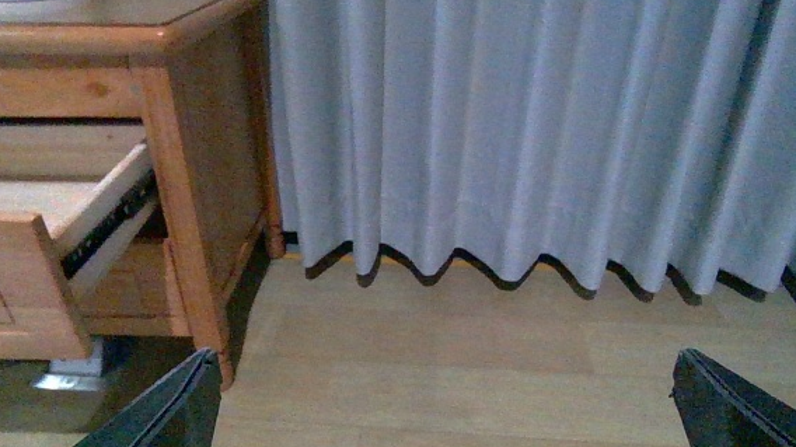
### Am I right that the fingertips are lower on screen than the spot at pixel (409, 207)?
Yes.

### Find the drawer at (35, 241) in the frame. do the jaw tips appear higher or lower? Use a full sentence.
In the frame, the jaw tips appear lower than the drawer at (35, 241).

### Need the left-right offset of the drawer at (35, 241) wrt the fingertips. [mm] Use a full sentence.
To be in line with the drawer at (35, 241), the fingertips should slide 274mm to the left.

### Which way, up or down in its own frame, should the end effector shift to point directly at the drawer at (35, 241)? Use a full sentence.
For pointing at the drawer at (35, 241), the required vertical shift in the end effector's frame is down.

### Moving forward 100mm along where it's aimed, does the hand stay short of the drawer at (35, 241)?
Yes.

